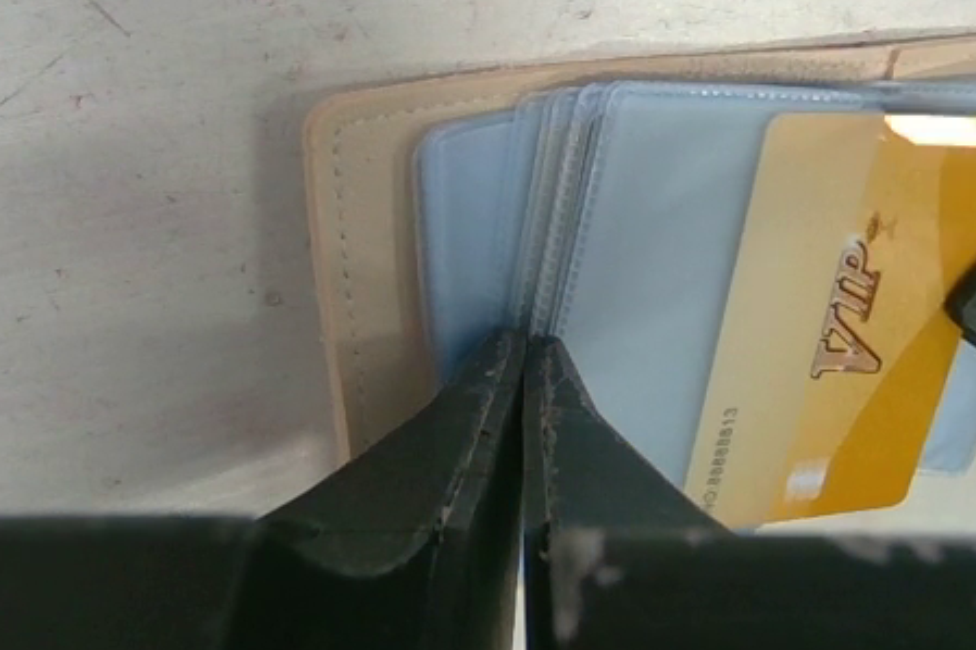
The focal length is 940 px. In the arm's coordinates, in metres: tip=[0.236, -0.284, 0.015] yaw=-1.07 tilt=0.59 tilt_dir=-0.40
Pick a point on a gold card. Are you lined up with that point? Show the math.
Gold card: pixel (877, 183)
Where the gripper would land: (501, 324)
Offset right in the image ≈ 0.067 m
Offset up in the image ≈ 0.016 m
Image right, in the arm's axes = (cos(yaw), sin(yaw)) = (cos(-1.07), sin(-1.07)) = (0.480, -0.877)
Image up, in the arm's axes = (-sin(yaw), cos(yaw)) = (0.877, 0.480)
Move = offset right × image right + offset up × image up = 0.067 × (0.480, -0.877) + 0.016 × (0.877, 0.480) = (0.046, -0.051) m
Target = tip + move = (0.236, -0.284) + (0.046, -0.051) = (0.282, -0.335) m
Length of the move = √(0.046² + (-0.051)²) = 0.069 m
Lined up (within 0.02 m)? 0.069 ≥ 0.02, so no
